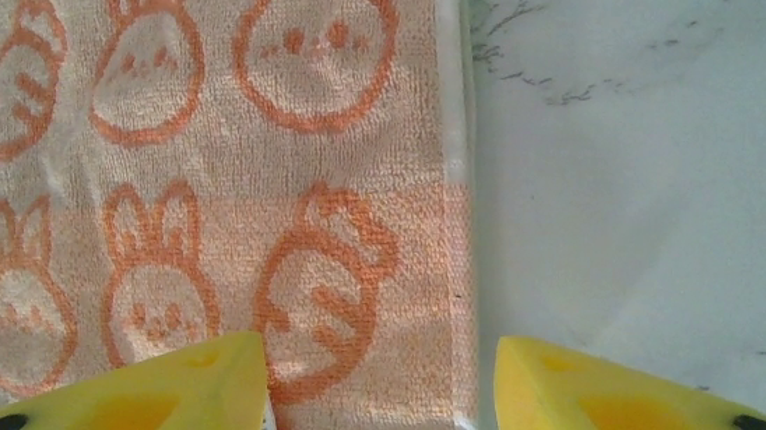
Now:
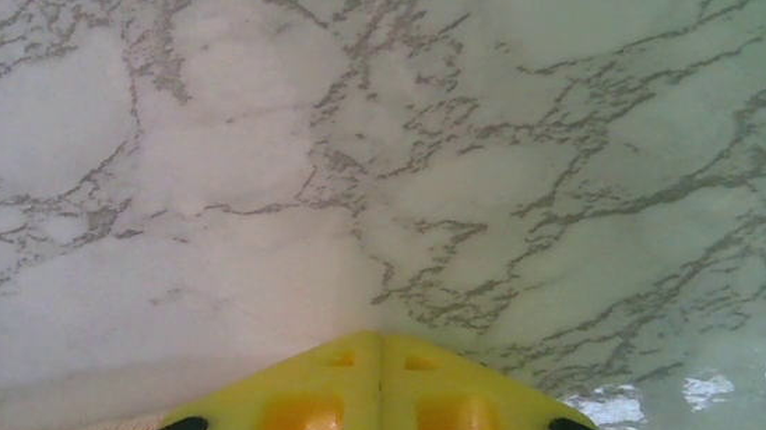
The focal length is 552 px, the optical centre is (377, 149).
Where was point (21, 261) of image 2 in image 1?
out of view
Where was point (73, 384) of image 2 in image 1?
out of view
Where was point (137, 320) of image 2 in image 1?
out of view
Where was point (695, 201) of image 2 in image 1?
out of view
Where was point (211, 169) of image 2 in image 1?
out of view
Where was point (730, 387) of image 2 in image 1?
out of view
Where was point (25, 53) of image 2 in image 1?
out of view
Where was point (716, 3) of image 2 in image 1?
out of view
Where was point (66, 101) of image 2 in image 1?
out of view
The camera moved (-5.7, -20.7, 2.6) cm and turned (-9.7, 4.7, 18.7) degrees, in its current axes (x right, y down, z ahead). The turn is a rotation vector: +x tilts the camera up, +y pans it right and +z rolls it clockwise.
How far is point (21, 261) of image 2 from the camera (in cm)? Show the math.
Same point in image 1: out of view, so can't triangulate
Estimated depth ≈ 11.0 cm
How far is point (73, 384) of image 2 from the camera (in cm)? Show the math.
Same point in image 1: out of view, so can't triangulate
Estimated depth ≈ 11.5 cm
